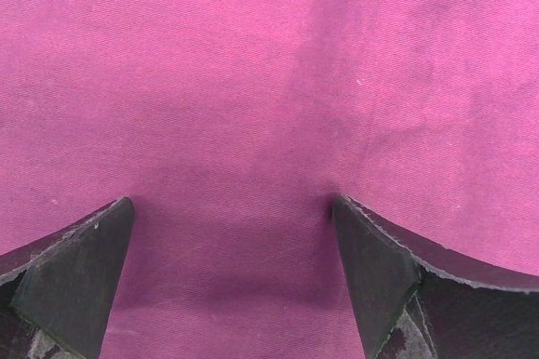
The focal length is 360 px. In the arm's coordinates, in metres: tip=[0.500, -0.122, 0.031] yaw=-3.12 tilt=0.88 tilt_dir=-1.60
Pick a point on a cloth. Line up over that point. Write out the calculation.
Cloth: pixel (225, 72)
Where the gripper would land: (233, 199)
Offset right in the picture ~ -0.003 m
Offset up in the picture ~ 0.056 m
Picture right, in the arm's axes = (cos(yaw), sin(yaw)) = (cos(-3.12), sin(-3.12)) = (-1.000, -0.022)
Picture up, in the arm's axes = (-sin(yaw), cos(yaw)) = (0.022, -1.000)
Move = offset right * picture right + offset up * picture up = -0.003 * (-1.000, -0.022) + 0.056 * (0.022, -1.000) = (0.004, -0.056) m
New position = tip + move = (0.500, -0.122) + (0.004, -0.056) = (0.504, -0.178) m
Length of the move = sqrt(0.004**2 + (-0.056)**2) = 0.056 m
Lined up before moving (within 0.02 m)? 0.056 >= 0.02, so no
